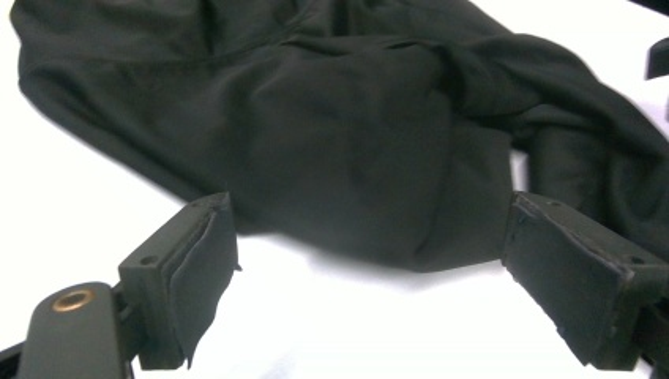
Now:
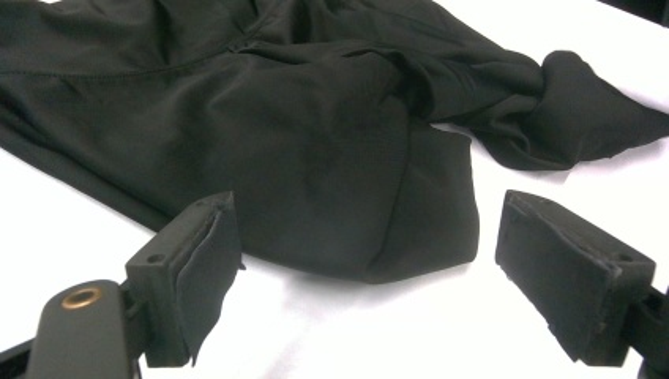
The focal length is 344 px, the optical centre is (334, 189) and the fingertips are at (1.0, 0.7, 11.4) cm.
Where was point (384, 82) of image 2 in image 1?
[429, 75]
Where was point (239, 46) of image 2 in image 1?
[280, 39]
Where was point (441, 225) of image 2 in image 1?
[483, 218]
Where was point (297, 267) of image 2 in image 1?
[339, 252]
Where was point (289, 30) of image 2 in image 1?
[330, 24]
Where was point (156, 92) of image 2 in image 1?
[203, 80]
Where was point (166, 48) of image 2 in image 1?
[210, 39]
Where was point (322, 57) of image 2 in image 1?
[365, 49]
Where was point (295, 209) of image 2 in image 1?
[341, 195]
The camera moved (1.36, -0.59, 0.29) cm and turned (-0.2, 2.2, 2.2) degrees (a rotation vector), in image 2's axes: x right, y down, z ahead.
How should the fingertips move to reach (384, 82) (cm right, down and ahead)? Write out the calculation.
Match in image 1: (429, 75)
Lens distortion: small
Corrected for the turn = (429, 75) rotated by (0.2, -2.2, -2.2) degrees = (411, 71)
Disparity in x = 411 - 384 = 27 px
Pixels from centre = 411 - 334 = 77 px
Depth = (focal length · move right - pixels from centre · move ahead) / disparity = (344 · 1.36 - 77 · 0.29) / 27 = (467.84 - 22.33) / 27 = 445.51 / 27 = 16.5 cm
Right of the camera = (x - centre x) · depth / focal length = (384 - 334) · 16.5 / 344 = 2.4 cm
Down from the camera = (y - centre y) · depth / focal length = (82 - 189) · 16.5 / 344 = -5.1 cm
From the fingertips = (right, down, depth) - fingertips = (2.4, -5.1, 16.5) - (1.0, 0.7, 11.4) = (1.4, -5.8, 5.1) cm
Would closing now pinch that exact spot? no
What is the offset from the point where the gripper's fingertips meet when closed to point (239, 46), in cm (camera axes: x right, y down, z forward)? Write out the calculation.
Match in image 1: (280, 39)
Lens distortion: small
Corrected for the turn = (280, 39) rotated by (0.2, -2.2, -2.2) degrees = (260, 39)
Disparity in x = 260 - 239 = 21 px
Pixels from centre = 260 - 334 = -74 px
Depth = (focal length · move right - pixels from centre · move ahead) / disparity = (344 · 1.36 - (-74) · 0.29) / 21 = (467.84 - (-21.46)) / 21 = 489.3 / 21 = 23.3 cm
Right of the camera = (x - centre x) · depth / focal length = (239 - 334) · 23.3 / 344 = -6.4 cm
Down from the camera = (y - centre y) · depth / focal length = (46 - 189) · 23.3 / 344 = -9.7 cm
From the fingertips = (right, down, depth) - fingertips = (-6.4, -9.7, 23.3) - (1.0, 0.7, 11.4) = (-7.4, -10.4, 11.9) cm
Would closing now pinch that exact spot? no
